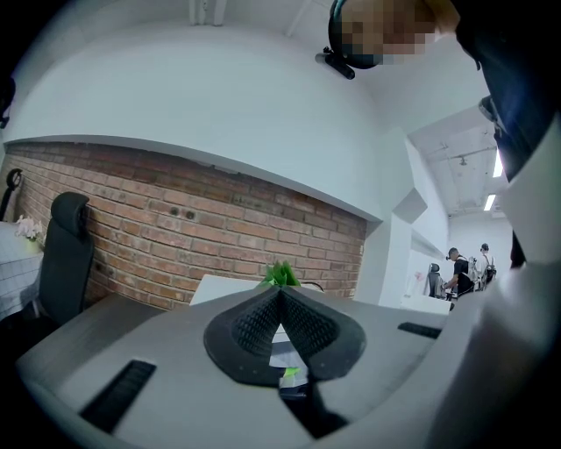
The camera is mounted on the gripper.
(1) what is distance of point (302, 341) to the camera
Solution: 7.4 centimeters.
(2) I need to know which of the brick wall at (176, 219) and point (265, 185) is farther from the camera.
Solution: Point (265, 185).
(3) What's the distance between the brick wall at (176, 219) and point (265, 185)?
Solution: 42.0 centimeters.
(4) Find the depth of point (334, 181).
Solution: 60.3 centimeters.
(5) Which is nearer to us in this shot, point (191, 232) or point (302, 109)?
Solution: Point (191, 232).
